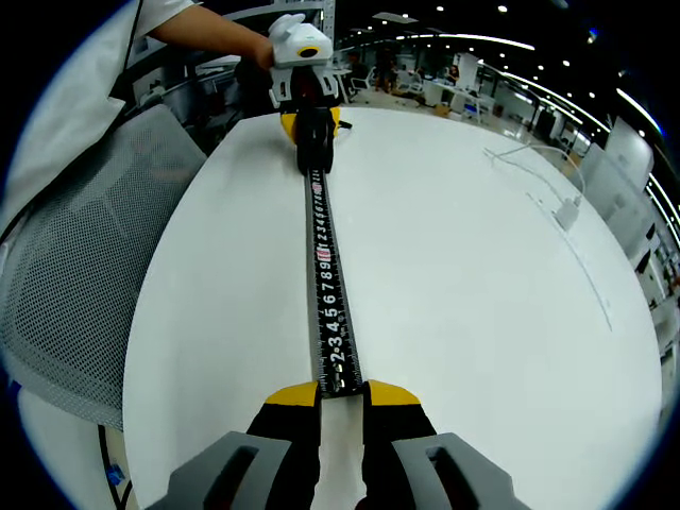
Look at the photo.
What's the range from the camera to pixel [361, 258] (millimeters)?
183 mm.
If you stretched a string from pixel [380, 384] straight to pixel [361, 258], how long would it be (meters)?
0.106 m.
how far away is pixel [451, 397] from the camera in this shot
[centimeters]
12.0 cm.
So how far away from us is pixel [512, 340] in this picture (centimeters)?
14.0 cm.
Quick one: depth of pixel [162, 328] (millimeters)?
137 mm.
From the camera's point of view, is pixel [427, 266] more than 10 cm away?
Yes.
